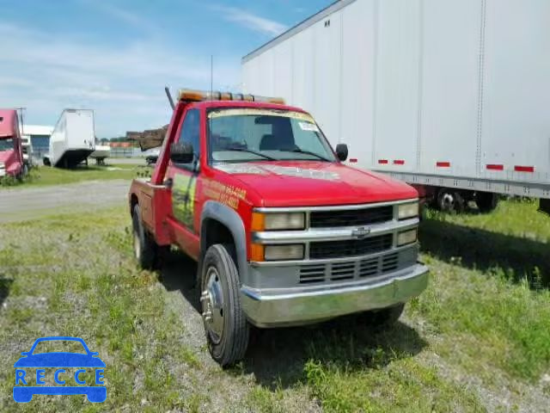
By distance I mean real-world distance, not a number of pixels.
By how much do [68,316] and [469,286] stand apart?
4.58 meters

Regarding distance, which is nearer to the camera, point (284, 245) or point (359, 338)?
point (284, 245)

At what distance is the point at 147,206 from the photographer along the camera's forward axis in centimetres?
541

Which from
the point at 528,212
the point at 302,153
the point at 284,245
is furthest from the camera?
the point at 528,212

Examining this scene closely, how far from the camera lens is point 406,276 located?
11.6ft

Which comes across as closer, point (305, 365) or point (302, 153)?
point (305, 365)

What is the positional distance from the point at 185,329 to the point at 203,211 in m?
1.25

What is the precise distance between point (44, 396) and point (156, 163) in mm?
3064

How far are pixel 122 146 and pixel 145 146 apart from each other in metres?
62.3

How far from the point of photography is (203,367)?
3627 mm

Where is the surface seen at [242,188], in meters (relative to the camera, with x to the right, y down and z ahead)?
(-0.23, -0.13, 3.28)

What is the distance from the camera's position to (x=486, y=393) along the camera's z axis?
3305 millimetres

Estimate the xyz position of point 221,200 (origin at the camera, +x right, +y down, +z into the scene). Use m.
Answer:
(-0.43, -0.04, 3.58)

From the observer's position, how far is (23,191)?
17406 mm

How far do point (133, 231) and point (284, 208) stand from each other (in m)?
4.20

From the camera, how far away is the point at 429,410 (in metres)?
3.01

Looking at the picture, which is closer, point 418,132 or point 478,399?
point 478,399

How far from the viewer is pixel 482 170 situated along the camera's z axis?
545 cm

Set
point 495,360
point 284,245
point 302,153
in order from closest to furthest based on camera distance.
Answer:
1. point 284,245
2. point 495,360
3. point 302,153

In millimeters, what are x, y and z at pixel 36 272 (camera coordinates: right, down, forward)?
(-3116, 859, 5898)

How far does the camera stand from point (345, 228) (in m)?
3.22

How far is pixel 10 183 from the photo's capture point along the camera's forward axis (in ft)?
63.2

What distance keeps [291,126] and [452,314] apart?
8.38 feet
